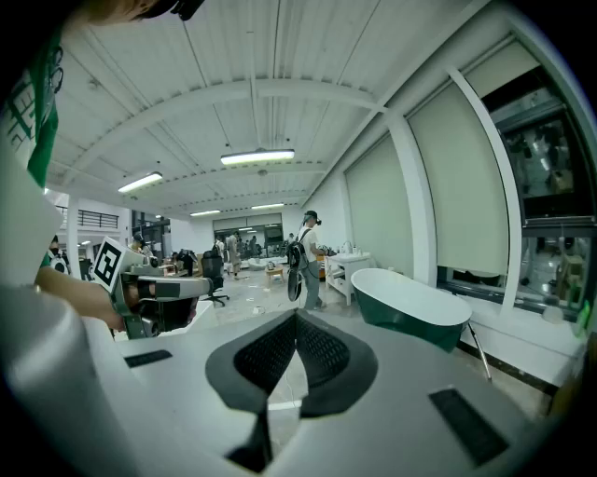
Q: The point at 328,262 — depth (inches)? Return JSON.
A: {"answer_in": 107.1}
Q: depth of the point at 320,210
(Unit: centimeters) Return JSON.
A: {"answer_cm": 416.4}
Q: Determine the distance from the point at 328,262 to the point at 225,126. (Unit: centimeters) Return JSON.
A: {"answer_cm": 284.2}
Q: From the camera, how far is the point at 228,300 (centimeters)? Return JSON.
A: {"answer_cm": 272.6}
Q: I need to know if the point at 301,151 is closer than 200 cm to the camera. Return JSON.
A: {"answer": false}
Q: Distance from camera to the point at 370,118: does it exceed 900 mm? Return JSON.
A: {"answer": true}
